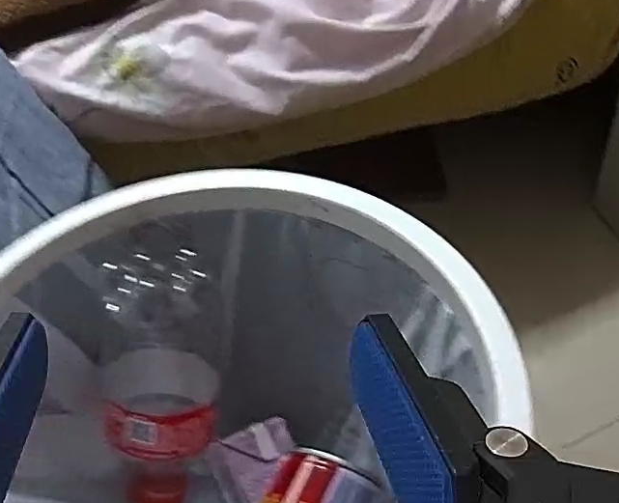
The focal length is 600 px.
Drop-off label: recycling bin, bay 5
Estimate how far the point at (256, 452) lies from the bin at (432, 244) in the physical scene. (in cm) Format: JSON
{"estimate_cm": 14}

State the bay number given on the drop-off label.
Bay 5

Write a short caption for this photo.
Gripper above a bin of discarded items

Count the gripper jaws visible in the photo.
Two

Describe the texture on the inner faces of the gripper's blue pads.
Fine ridges

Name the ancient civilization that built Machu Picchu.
The Inca

